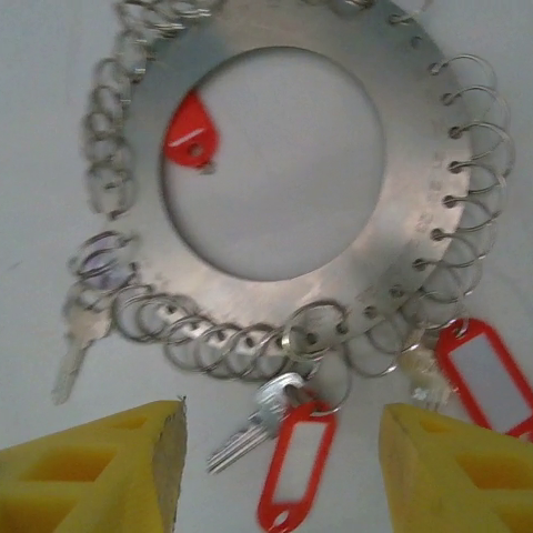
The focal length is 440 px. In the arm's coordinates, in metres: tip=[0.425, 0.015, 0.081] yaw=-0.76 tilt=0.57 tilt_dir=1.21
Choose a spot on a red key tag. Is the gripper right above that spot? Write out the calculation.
Red key tag: pixel (295, 460)
Spot straight below the gripper: (325, 370)
Error right in the image ≈ -0.011 m
Error up in the image ≈ -0.032 m
Image right, in the arm's axes = (cos(yaw), sin(yaw)) = (cos(-0.76), sin(-0.76)) = (0.725, -0.689)
Image up, in the arm's axes = (-sin(yaw), cos(yaw)) = (0.689, 0.725)
Move = error right * image right + error up * image up = -0.011 * (0.725, -0.689) + (-0.032) * (0.689, 0.725) = (-0.030, -0.016) m
Goal = tip + move = (0.425, 0.015) + (-0.030, -0.016) = (0.395, -0.001) m
Distance to move = sqrt((-0.030)^2 + (-0.016)^2) = 0.034 m
Lined up (within 0.02 m)? 0.034 >= 0.02, so no
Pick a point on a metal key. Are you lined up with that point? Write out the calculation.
Metal key: pixel (251, 426)
Spot straight below the gripper: (325, 370)
Error right in the image ≈ -0.027 m
Error up in the image ≈ -0.022 m
Image right, in the arm's axes = (cos(yaw), sin(yaw)) = (cos(-0.76), sin(-0.76)) = (0.725, -0.689)
Image up, in the arm's axes = (-sin(yaw), cos(yaw)) = (0.689, 0.725)
Move = error right * image right + error up * image up = -0.027 * (0.725, -0.689) + (-0.022) * (0.689, 0.725) = (-0.035, 0.003) m
Goal = tip + move = (0.425, 0.015) + (-0.035, 0.003) = (0.390, 0.018) m
Distance to move = sqrt((-0.035)^2 + 0.003^2) = 0.035 m
Lined up (within 0.02 m)? 0.035 >= 0.02, so no
